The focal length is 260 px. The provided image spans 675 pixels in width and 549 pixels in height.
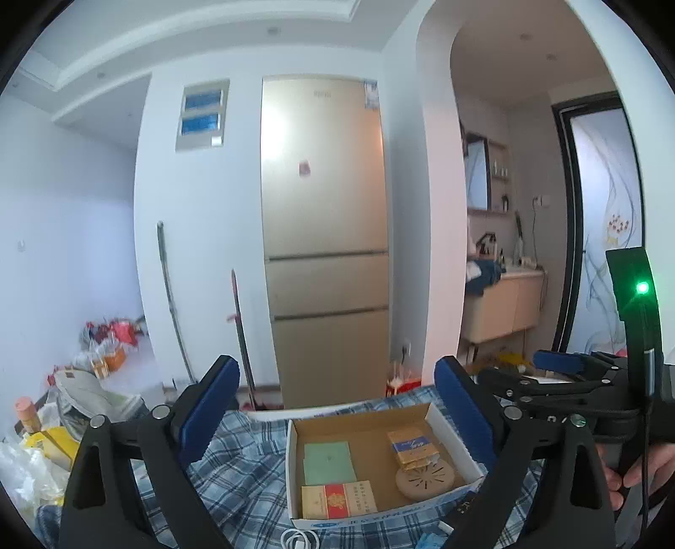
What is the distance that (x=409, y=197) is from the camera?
1.375 m

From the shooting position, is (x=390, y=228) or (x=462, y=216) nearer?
(x=462, y=216)

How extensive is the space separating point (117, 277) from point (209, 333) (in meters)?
2.043

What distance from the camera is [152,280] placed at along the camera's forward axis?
136.0 cm

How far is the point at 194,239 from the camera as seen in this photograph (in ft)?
4.531

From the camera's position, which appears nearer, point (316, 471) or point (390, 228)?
point (316, 471)

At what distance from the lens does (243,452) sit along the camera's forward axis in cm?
32.8

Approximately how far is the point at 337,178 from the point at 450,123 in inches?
29.87

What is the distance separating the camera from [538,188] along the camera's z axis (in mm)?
1502

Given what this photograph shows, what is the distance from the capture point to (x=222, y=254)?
1.436 metres

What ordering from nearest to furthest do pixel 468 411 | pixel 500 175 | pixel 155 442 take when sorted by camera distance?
pixel 155 442 → pixel 468 411 → pixel 500 175

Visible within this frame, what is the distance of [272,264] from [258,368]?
3.004ft

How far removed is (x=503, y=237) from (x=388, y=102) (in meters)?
1.365

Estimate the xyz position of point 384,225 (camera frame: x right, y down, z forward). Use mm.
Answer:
(202, -251, 1070)

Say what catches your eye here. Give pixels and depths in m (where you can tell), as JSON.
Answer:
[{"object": "open cardboard box", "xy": [295, 468], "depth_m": 0.295}, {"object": "round tan disc", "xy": [425, 479], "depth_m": 0.260}, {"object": "fridge", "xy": [324, 240], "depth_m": 1.031}, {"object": "green pouch", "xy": [328, 463], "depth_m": 0.310}, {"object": "white cable", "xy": [300, 540]}]

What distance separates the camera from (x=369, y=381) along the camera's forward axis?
47.12 inches

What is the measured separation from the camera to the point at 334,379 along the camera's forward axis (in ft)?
3.808

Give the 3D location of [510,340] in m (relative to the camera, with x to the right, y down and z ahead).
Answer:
(1.582, 0.503, 1.945)
